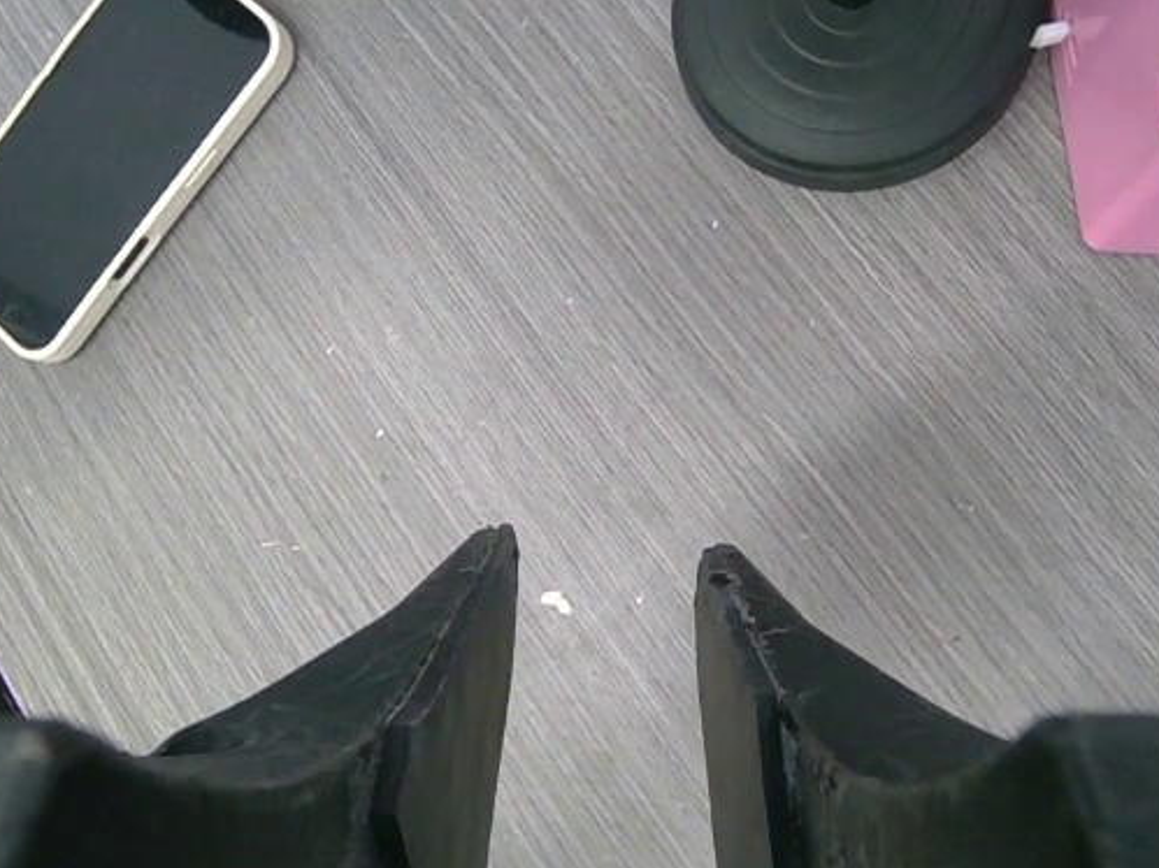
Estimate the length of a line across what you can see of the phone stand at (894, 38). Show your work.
Physical size ≈ 10.6 cm
Edges: (674, 38), (1030, 38)
Size in the image = 1030 - 674 = 356 px
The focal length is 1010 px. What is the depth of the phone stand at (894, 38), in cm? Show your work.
Depth = focal length * physical size / size in the image = 1010 * 10.6 / 356 = 30.1 cm
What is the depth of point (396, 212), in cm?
34.5
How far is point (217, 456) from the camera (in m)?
0.35
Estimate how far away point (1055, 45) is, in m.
0.30
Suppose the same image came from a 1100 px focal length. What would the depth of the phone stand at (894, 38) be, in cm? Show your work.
Depth = focal length * physical size / size in the image = 1100 * 10.6 / 356 = 32.8 cm
